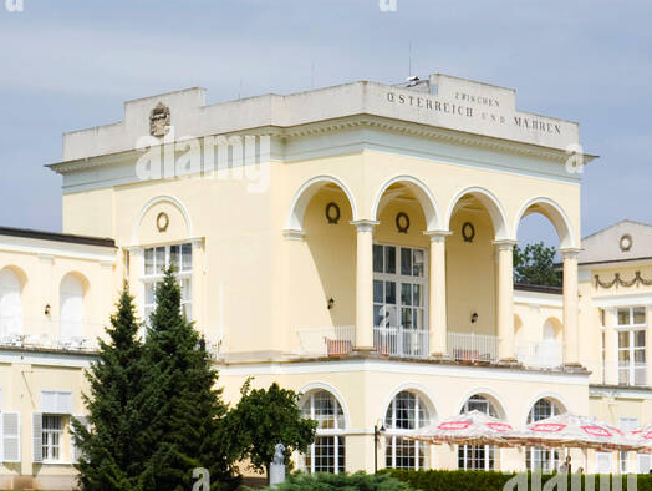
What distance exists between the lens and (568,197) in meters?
60.4

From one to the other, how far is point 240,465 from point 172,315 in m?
5.40

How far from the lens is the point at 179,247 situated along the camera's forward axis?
5824cm

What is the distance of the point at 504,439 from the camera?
166 ft

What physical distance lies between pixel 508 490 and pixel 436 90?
13388 millimetres

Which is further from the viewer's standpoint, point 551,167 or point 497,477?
point 551,167

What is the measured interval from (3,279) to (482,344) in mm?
15477

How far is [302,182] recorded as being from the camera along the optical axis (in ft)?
182

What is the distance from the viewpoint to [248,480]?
52.6 m

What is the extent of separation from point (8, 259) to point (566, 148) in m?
18.1

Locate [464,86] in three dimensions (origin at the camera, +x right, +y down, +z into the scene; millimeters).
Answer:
(4218, -4838, 56963)

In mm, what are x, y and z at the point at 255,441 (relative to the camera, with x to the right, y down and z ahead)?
(-1898, 5285, 50163)

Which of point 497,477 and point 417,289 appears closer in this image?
point 497,477

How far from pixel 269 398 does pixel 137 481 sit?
15.2 ft

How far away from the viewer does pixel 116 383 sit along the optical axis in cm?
5002

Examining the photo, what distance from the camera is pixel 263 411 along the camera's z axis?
50.3 metres

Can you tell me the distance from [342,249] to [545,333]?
50.5 ft

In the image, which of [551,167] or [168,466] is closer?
[168,466]

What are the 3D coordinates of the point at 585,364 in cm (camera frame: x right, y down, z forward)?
(969, 445, 7050)

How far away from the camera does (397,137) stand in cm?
5503

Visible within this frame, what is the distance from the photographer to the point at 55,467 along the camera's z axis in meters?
52.9
